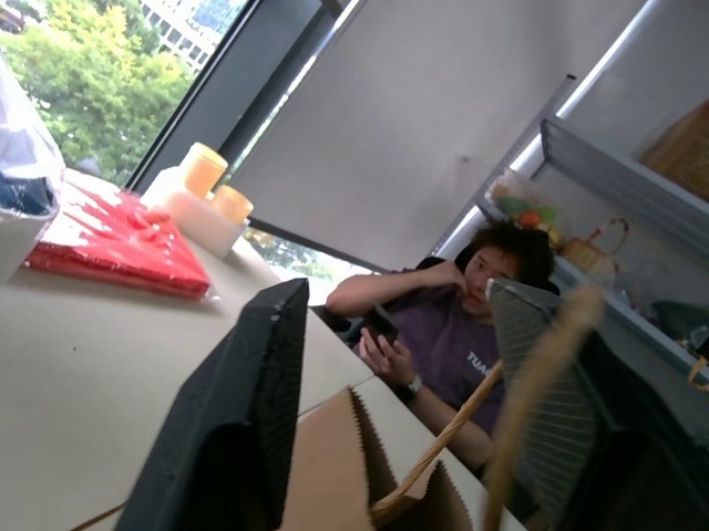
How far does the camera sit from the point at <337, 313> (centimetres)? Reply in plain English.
The point at <337, 313> lies at roughly 118.8 centimetres from the camera.
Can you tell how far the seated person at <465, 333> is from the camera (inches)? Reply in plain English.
The distance between the lens and the seated person at <465, 333> is 43.3 inches.
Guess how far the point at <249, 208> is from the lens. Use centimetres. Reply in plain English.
The distance between the lens and the point at <249, 208> is 69.6 centimetres.
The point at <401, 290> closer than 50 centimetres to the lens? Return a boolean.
false
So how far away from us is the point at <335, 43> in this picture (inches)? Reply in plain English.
From where the picture was taken, the point at <335, 43> is about 39.7 inches away.
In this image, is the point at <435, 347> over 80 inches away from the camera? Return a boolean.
false
